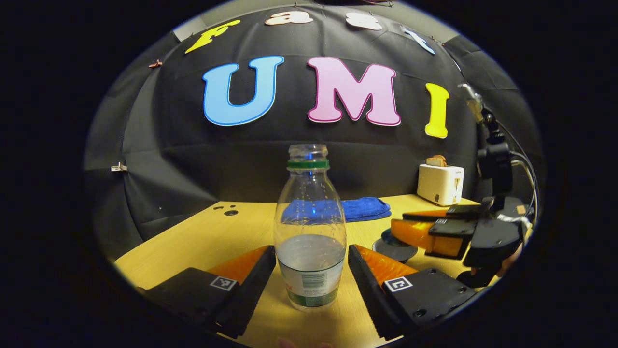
In terms of distance from the camera, by what margin does the surface at <251, 205> exceed the surface at <369, 260>? I need it in m. Reply in plain English.
=> 0.466 m.
In three-dimensional space, how far apart are the counter at <203, 242> and the surface at <251, 205>? I need it in m. Reply in plain English.
=> About 0.294 m, straight-line.
Please verify whether the lens is less than 0.15 m from the counter at <203, 242>. Return a boolean.
=> false
the surface at <316, 272> further than 0.23 m from cam
Return a boolean.
=> false
